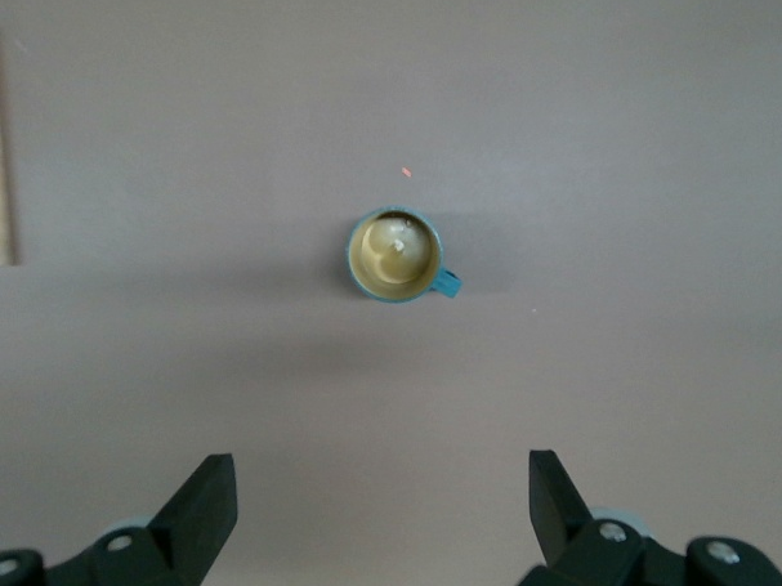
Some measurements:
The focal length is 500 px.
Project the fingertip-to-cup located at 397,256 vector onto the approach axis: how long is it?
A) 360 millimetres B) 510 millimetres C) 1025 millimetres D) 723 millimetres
A) 360 millimetres
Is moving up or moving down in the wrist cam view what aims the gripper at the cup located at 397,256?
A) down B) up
B) up
